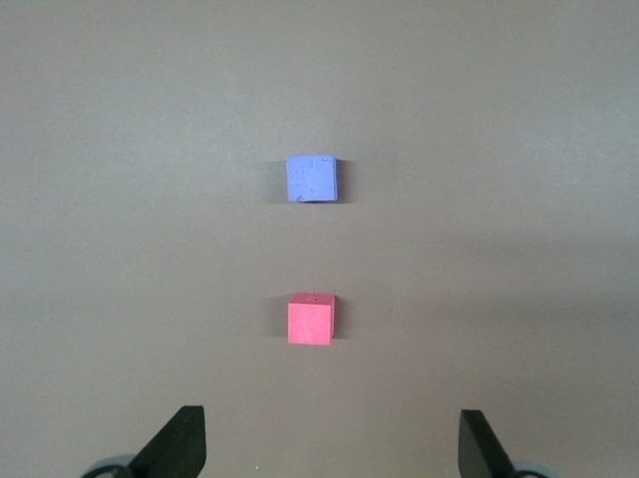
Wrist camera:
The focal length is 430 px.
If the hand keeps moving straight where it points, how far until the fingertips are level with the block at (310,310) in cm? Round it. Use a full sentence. Measured along the approach axis, the fingertips are short of the block at (310,310) by 44 centimetres.
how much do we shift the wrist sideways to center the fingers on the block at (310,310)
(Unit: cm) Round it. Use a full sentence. I need to move sideways to line up with the block at (310,310), and the move is 6 centimetres to the left.
